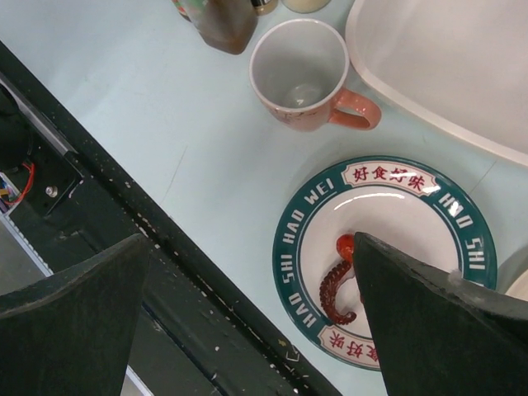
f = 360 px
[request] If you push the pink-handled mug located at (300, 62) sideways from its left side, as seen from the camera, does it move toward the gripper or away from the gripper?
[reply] Away from the gripper
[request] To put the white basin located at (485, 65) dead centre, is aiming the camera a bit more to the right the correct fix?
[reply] Yes
